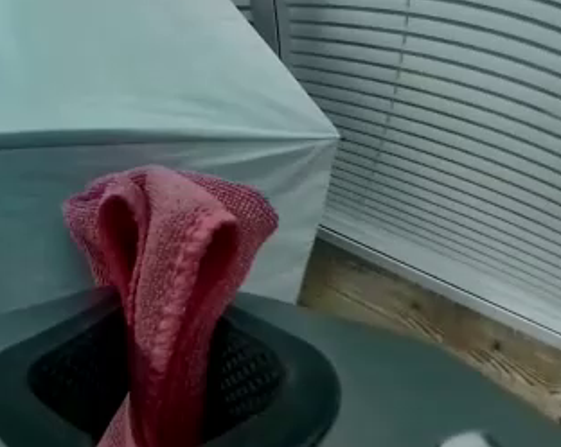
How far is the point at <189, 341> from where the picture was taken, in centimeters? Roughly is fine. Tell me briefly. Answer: The point at <189, 341> has a depth from the camera of 8 cm.
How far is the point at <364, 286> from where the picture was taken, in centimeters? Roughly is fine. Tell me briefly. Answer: The point at <364, 286> has a depth from the camera of 62 cm.
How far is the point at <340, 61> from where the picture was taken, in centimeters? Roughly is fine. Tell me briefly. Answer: The point at <340, 61> has a depth from the camera of 36 cm.
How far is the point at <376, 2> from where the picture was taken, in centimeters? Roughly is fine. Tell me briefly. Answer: The point at <376, 2> has a depth from the camera of 28 cm.
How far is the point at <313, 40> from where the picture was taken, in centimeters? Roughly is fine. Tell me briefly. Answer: The point at <313, 40> has a depth from the camera of 35 cm.
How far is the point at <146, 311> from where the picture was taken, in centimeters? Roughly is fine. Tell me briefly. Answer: The point at <146, 311> has a depth from the camera of 7 cm.
